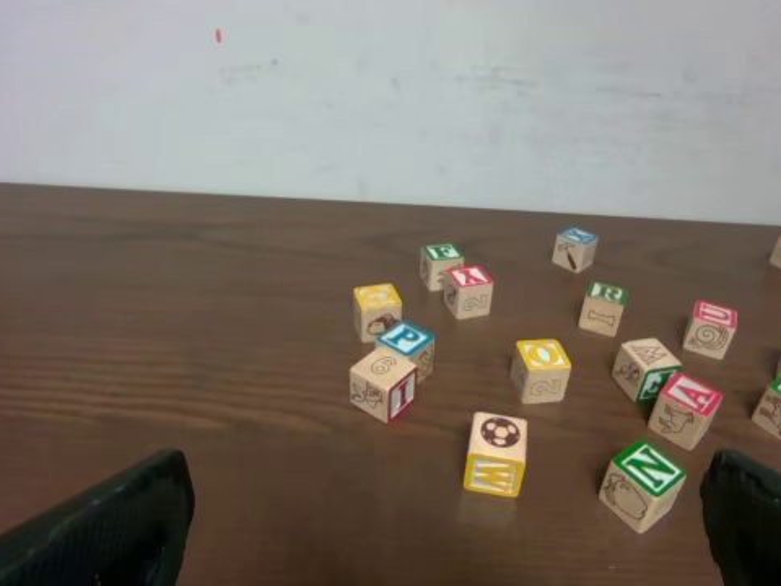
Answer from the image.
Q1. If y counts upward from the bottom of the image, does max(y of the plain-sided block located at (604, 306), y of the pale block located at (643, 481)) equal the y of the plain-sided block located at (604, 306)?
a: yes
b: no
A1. a

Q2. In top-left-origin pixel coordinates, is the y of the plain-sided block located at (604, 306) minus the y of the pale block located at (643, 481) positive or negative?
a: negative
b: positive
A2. a

